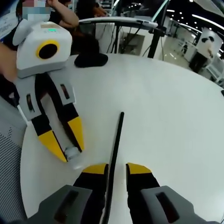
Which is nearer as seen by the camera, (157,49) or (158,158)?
(158,158)

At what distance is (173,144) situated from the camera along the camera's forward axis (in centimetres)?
15.1

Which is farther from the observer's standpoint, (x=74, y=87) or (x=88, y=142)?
(x=74, y=87)

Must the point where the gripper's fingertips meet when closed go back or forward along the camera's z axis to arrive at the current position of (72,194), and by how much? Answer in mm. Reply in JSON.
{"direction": "back", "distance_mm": 80}

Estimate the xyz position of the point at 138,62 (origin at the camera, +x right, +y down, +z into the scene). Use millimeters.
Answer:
(88, -167, 297)

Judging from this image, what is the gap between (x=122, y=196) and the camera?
0.337ft

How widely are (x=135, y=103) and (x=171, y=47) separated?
4.526 meters

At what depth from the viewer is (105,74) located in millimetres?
242

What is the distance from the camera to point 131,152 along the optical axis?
0.142 meters

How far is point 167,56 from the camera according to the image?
228.0 cm

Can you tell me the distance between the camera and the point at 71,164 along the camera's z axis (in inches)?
4.89

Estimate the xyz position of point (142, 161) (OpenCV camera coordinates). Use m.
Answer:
(0.047, 0.077, 0.134)

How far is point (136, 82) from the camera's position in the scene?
23.4 cm

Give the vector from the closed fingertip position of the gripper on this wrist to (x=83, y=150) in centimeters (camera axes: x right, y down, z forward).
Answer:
(-5.0, -0.8, 1.5)

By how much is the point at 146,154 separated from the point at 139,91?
13.8cm

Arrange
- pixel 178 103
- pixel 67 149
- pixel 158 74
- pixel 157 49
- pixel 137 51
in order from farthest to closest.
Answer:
pixel 137 51 > pixel 157 49 > pixel 158 74 > pixel 178 103 > pixel 67 149

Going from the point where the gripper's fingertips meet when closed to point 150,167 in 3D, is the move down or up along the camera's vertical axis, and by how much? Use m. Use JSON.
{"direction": "down", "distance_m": 0.020}

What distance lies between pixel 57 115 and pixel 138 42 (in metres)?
2.038

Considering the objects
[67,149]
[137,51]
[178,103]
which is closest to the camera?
[67,149]

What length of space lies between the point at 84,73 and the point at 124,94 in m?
0.121

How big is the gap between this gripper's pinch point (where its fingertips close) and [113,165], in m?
0.011

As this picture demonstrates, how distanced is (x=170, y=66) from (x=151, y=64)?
102 millimetres

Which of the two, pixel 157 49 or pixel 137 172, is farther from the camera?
pixel 157 49

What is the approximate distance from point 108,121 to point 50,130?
0.318ft

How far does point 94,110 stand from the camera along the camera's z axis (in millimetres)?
180

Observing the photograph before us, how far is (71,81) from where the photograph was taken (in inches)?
8.79

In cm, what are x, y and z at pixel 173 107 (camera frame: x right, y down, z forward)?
(14.4, -1.3, 20.0)
